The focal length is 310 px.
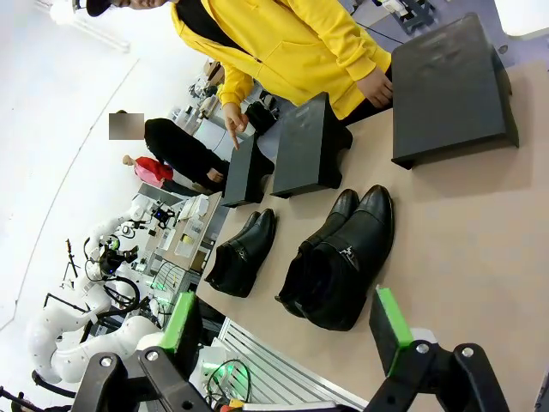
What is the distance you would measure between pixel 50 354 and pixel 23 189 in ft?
16.022

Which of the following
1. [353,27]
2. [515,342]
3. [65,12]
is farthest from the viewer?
[65,12]

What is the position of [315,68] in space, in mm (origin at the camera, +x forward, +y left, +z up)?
(841, -118, 421)

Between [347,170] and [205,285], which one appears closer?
[347,170]

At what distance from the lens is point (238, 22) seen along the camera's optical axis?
30.29 inches

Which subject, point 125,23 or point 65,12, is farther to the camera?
point 125,23

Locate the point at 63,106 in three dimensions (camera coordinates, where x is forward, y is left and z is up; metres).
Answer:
(4.475, 3.843, 1.904)

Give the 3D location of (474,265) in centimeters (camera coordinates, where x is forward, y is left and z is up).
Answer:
(35.4, -26.9, -7.2)

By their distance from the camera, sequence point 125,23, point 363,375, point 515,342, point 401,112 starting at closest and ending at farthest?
point 515,342 < point 363,375 < point 401,112 < point 125,23

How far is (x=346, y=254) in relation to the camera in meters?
0.475

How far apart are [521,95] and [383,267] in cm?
38.2

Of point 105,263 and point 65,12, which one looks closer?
point 105,263

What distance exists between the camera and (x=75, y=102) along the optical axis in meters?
4.628

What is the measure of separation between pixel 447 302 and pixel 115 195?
554.3 cm

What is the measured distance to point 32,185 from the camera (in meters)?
4.079

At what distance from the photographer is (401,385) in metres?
0.078

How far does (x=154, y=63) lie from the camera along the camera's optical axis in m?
5.597

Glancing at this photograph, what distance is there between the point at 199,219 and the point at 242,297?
1522 mm

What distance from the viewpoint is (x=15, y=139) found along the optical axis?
153.86 inches

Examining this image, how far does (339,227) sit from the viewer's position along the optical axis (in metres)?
0.566

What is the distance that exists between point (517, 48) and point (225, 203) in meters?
1.946

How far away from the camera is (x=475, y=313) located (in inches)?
12.71

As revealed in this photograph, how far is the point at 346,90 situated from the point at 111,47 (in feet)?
20.253
